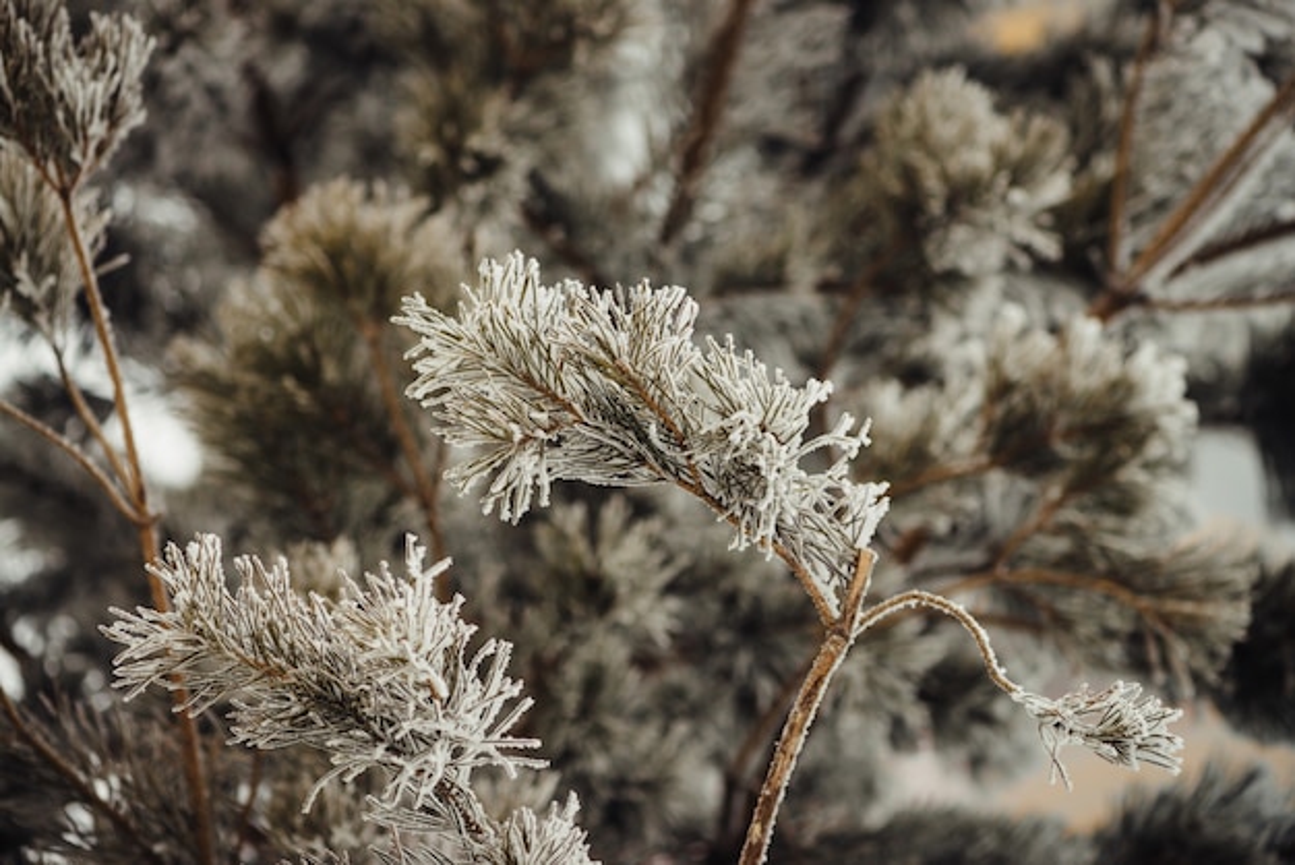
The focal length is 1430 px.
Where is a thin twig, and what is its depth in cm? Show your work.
Position in the image: (104, 348)
Edges: (67, 191), (154, 551)
Apparent span = √((154 - 67)² + (551 - 191)²) = 370 px
Actual span ≈ 14.3 cm
Depth = focal length · actual span / apparent span = 1430 · 14.3 / 370 = 55.3 cm
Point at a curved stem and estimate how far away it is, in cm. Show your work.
Position in the image: (952, 613)
Edges: (886, 599), (1018, 685)
Apparent span = √((1018 - 886)² + (685 - 599)²) = 158 px
Actual span ≈ 4.9 cm
Depth = focal length · actual span / apparent span = 1430 · 4.9 / 158 = 44.3 cm
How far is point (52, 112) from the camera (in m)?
0.526
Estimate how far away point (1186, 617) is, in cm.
68.9
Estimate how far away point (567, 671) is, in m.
0.758
